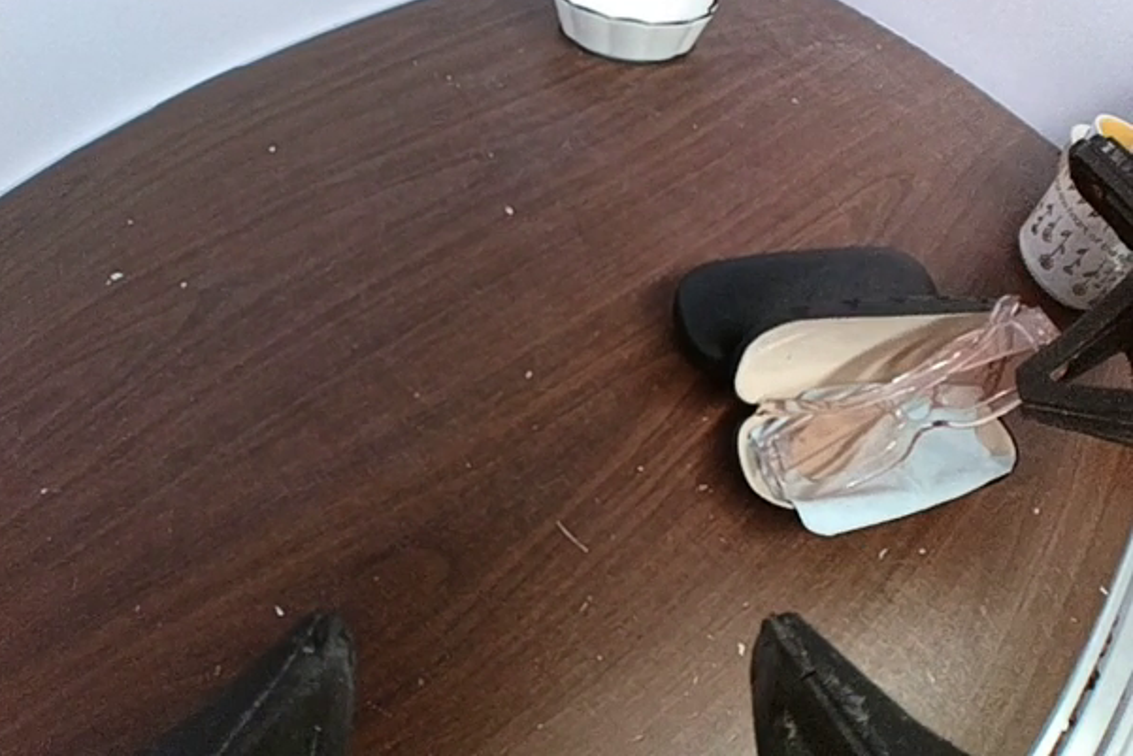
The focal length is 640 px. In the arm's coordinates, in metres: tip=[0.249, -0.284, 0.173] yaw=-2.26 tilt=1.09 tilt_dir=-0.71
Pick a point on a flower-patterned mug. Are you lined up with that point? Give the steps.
Flower-patterned mug: pixel (1077, 257)
Where the gripper would land if it went straight down: (530, 707)
Offset right in the picture ~ 0.360 m
Offset up in the picture ~ 0.224 m
Picture right, in the arm's axes = (cos(yaw), sin(yaw)) = (cos(-2.26), sin(-2.26)) = (-0.636, -0.772)
Picture up, in the arm's axes = (-sin(yaw), cos(yaw)) = (0.772, -0.636)
Move = offset right * picture right + offset up * picture up = 0.360 * (-0.636, -0.772) + 0.224 * (0.772, -0.636) = (-0.056, -0.420) m
New position = tip + move = (0.249, -0.284) + (-0.056, -0.420) = (0.193, -0.704) m
Length of the move = sqrt((-0.056)**2 + (-0.420)**2) = 0.424 m
Lined up (within 0.02 m)? 0.424 >= 0.02, so no
